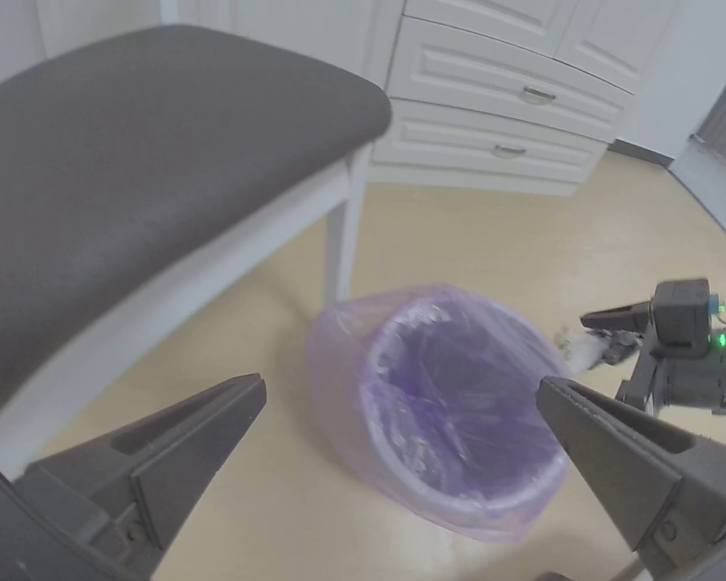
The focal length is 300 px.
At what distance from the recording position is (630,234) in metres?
0.886

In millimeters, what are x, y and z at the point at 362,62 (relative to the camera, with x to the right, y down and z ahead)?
(-12, -465, 516)

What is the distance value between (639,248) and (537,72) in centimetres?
78.9

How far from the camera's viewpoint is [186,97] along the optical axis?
0.472ft

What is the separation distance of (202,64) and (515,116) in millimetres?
749

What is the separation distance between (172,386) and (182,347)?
7.0cm

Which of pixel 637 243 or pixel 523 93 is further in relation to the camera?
pixel 637 243

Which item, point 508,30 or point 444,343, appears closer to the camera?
point 444,343

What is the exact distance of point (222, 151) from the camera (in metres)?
0.121

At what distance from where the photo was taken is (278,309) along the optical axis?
57.4cm

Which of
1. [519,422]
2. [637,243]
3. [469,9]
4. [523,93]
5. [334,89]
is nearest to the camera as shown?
[334,89]

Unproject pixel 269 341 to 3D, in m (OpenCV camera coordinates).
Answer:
(-0.164, 0.092, 0.537)

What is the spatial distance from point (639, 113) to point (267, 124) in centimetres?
213.5

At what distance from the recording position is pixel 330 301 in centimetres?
38.8

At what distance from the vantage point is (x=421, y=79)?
0.549 metres

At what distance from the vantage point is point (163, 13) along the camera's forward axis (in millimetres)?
253

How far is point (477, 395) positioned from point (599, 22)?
0.870 m

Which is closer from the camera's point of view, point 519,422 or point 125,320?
point 125,320

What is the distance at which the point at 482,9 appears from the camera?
414mm

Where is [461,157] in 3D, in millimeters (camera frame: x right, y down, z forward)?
(272, -365, 751)

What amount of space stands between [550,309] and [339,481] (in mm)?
580

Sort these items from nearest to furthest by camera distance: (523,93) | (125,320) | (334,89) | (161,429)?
(161,429)
(125,320)
(334,89)
(523,93)

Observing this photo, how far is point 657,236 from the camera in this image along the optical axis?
919mm
